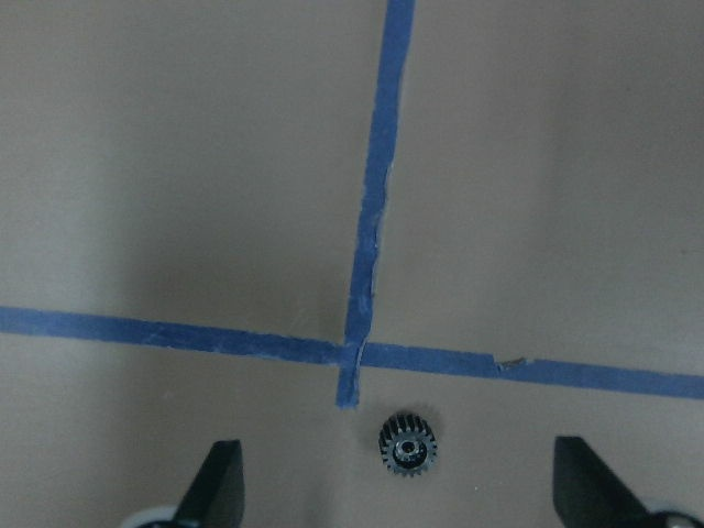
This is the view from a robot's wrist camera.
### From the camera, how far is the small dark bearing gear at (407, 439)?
It's about 20.1 cm away.

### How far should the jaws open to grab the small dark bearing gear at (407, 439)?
Somewhere near 2.2 cm.

